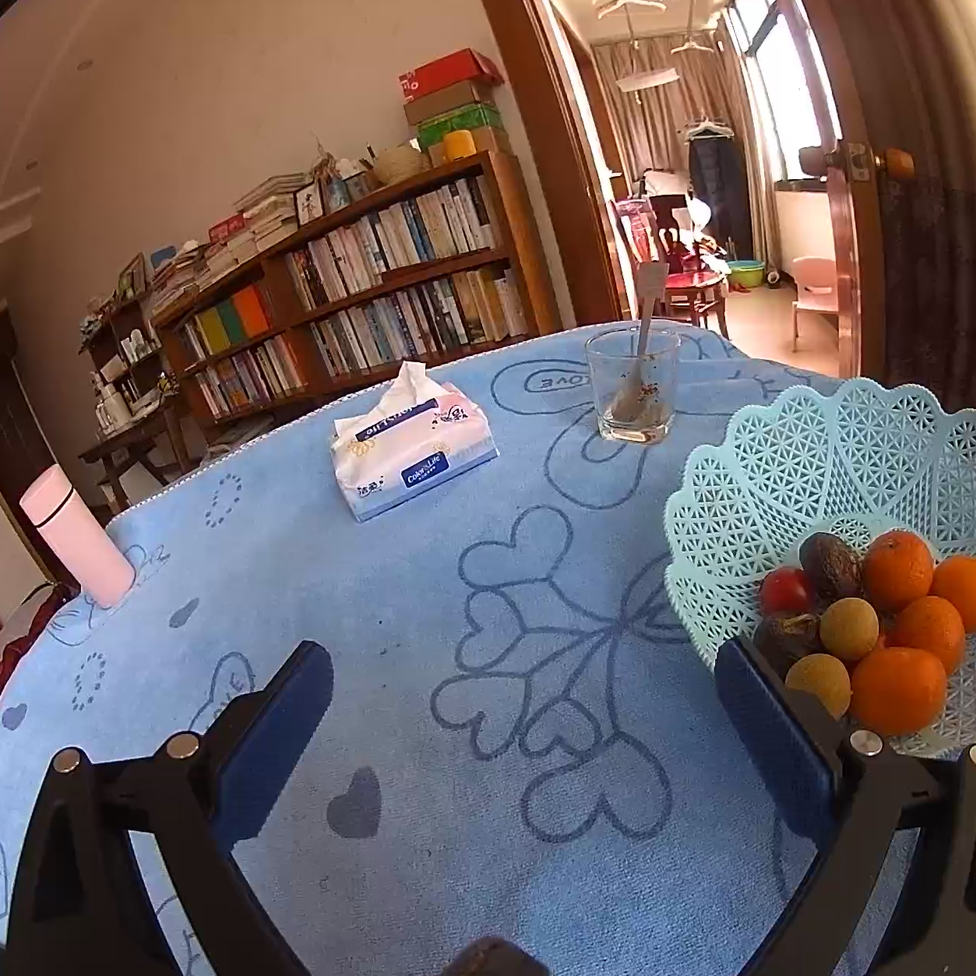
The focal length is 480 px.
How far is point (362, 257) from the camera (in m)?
1.234
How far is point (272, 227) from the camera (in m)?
1.149
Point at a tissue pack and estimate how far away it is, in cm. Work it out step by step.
Pixel: (426, 433)
Edges: (334, 466), (470, 400)
Apparent size = sqrt((470 - 334)^2 + (466 - 400)^2) = 151 px
Actual size: about 12.1 cm
Distance from the camera = focal length * actual size / apparent size = 480 * 12.1 / 151 = 38.5 cm
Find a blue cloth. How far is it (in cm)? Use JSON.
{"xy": [526, 763], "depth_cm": 18.6}
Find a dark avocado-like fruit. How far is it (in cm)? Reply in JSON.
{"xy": [833, 567], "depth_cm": 17.8}
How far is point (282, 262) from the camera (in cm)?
127.6
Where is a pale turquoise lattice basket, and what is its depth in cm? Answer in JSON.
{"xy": [863, 461], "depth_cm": 22.9}
